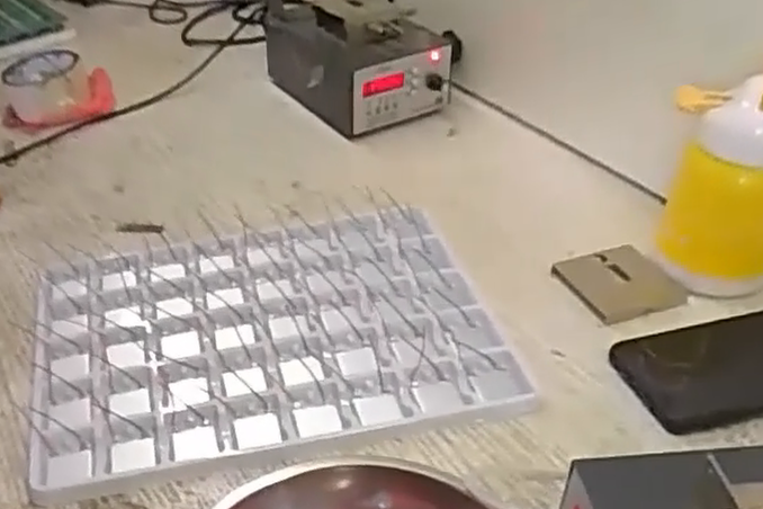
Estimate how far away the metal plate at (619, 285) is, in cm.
56.6
